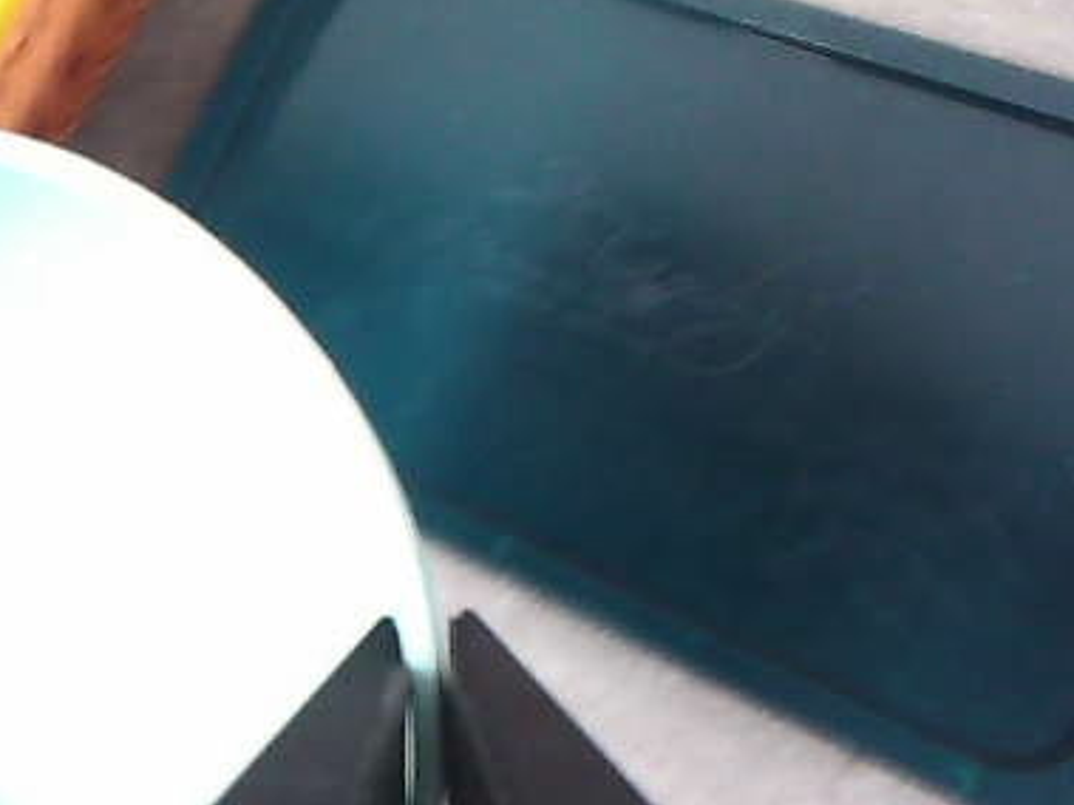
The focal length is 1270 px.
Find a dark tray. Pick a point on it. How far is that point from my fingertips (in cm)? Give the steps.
Where the fingertips would meet: pixel (432, 657), depth ~ 12.3 cm
Dark tray: pixel (857, 355), depth ~ 29.4 cm
Forward = object depth - fingertip depth = 29.4 - 12.3 = 17.1 cm
Right of the fingertips ~ 9.9 cm
Down from the fingertips ~ -2.9 cm
Total distance = sqrt(forward**2 + right**2 + down**2) = sqrt(17.1**2 + 9.9**2 + (-2.9)**2) = 20.0 cm
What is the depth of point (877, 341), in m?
0.29
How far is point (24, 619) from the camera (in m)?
0.18
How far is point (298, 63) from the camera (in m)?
0.35
